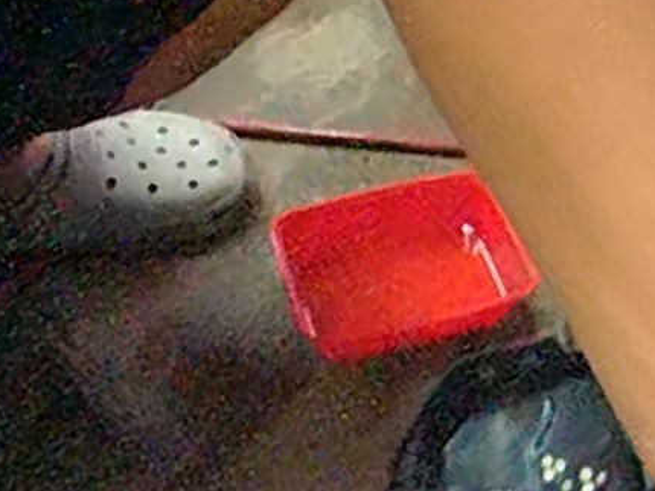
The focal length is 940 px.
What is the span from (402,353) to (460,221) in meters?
0.119

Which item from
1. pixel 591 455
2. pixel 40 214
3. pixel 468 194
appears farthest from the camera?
pixel 468 194

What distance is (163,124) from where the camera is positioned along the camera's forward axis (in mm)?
739

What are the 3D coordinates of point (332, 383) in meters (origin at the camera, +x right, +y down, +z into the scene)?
(0.004, 0.094, 0.649)

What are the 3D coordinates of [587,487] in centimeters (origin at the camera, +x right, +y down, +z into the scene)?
(16.0, 14.8, 58.1)

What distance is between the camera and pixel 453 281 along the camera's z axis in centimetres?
68.6

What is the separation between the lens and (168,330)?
65.2cm

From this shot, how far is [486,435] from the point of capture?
617 mm

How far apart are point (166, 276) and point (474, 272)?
221mm

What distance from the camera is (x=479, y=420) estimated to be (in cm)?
62.5

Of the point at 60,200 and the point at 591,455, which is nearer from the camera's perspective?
the point at 591,455

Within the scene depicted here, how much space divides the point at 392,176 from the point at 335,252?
97mm

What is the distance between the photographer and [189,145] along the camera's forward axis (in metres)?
0.731

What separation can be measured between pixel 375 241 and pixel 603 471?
9.09 inches

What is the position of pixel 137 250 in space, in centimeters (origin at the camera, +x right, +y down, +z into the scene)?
(-13.3, 0.3, 67.0)

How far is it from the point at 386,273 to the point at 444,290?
44mm

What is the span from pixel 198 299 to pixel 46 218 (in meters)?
0.117

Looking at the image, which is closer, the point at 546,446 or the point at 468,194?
the point at 546,446

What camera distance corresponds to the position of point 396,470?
619 millimetres

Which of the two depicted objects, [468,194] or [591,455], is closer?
[591,455]

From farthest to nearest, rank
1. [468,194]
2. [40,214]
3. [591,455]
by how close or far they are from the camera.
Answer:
[468,194] > [40,214] > [591,455]

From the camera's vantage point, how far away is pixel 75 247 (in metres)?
0.656

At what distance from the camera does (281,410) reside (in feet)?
2.096
